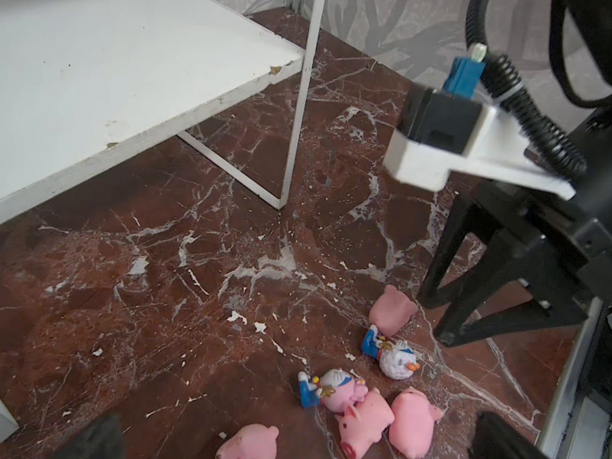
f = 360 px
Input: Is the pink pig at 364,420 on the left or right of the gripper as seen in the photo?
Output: Right
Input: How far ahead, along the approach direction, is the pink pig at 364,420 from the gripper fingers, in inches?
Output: 4.2 in
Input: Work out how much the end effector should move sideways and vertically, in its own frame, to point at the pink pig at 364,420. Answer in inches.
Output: 2.0 in right, 5.4 in down
